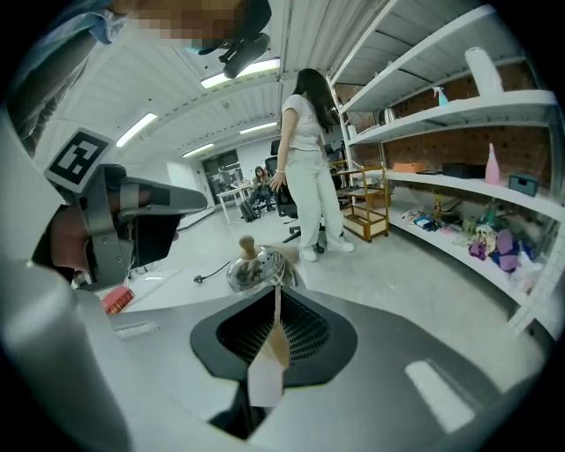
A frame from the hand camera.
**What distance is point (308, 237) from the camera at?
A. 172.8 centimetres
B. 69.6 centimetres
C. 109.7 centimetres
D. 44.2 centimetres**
C

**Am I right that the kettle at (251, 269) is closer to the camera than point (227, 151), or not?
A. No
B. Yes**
B

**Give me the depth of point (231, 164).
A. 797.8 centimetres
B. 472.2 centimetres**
B

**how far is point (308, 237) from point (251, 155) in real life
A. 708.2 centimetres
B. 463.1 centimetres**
B

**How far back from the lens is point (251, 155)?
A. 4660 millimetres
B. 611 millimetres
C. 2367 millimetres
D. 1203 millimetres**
A

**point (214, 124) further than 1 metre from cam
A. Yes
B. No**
A

